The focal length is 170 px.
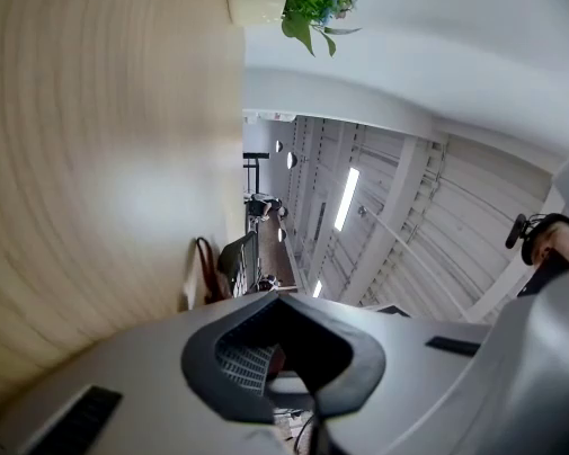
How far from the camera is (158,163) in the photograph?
60 millimetres

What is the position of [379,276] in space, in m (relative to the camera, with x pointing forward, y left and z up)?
(2.973, -1.778, -0.945)

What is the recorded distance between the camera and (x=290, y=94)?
0.966 m

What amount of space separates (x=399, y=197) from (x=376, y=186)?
0.881 m

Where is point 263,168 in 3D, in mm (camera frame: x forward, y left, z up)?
(5213, 679, 1913)

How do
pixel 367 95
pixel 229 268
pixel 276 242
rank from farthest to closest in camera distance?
pixel 276 242, pixel 367 95, pixel 229 268

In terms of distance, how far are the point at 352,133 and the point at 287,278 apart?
13.917 ft

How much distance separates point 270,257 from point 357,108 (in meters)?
4.534

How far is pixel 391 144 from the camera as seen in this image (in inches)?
91.78

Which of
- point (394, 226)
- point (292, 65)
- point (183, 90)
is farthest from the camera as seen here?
point (394, 226)

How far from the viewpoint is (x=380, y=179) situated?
8.954 feet

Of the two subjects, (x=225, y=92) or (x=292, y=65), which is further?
(x=292, y=65)

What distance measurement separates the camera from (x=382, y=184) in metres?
2.700

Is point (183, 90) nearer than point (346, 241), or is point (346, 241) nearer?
point (183, 90)

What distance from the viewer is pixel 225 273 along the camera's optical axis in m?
0.167

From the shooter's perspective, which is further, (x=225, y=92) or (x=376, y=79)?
(x=376, y=79)

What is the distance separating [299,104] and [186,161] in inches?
49.75

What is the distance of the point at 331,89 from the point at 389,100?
53.2 cm

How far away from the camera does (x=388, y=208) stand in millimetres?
2240

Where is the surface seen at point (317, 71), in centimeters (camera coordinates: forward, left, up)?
(77.0, -21.3, 93.0)

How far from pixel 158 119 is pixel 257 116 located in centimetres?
209.4

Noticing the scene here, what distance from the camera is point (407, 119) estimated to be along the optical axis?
1.173 meters

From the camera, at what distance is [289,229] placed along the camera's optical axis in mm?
5325
